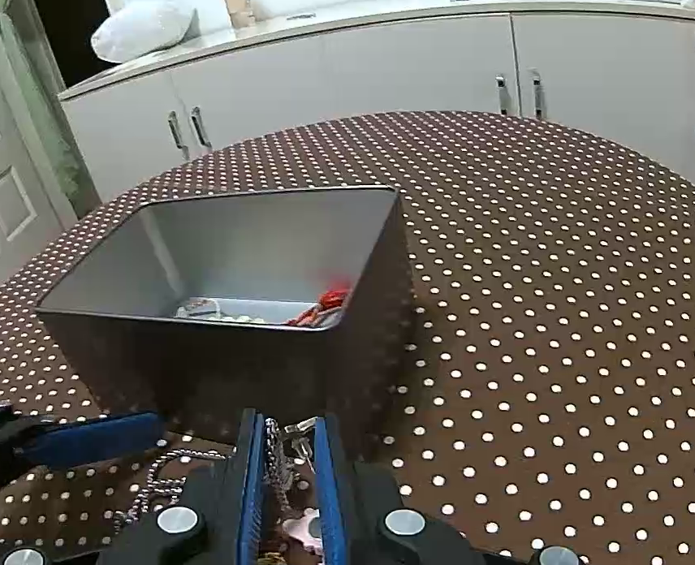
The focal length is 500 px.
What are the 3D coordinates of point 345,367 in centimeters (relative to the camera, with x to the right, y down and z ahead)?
(0.0, 2.7, 15.7)

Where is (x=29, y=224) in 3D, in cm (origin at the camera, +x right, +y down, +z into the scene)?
(-141.4, -27.7, 191.6)

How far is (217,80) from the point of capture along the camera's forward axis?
102.8 centimetres

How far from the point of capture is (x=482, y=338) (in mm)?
220

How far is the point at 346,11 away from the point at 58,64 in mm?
1780

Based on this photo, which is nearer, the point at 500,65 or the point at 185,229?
the point at 185,229

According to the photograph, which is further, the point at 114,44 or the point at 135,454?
the point at 114,44

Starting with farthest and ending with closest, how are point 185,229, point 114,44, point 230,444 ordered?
point 114,44, point 185,229, point 230,444

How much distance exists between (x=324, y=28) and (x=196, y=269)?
81.7cm

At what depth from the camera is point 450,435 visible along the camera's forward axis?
0.18 metres

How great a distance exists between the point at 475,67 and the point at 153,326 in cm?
90.0

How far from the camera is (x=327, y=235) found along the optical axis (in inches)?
9.15

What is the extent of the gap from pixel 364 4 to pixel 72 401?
3.889ft

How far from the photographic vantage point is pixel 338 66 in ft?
3.12

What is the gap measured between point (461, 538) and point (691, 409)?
148 millimetres

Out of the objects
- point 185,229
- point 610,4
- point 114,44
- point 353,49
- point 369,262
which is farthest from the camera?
point 114,44

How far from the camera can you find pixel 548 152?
0.37 meters

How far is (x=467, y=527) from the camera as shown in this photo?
14.9 centimetres

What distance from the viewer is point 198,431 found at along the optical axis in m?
0.20

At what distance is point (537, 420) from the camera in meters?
0.18

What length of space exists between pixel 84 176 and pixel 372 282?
2.49 metres

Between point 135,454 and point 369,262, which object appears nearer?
point 369,262

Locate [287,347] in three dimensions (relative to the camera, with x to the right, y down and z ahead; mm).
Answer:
(-18, 19, 147)
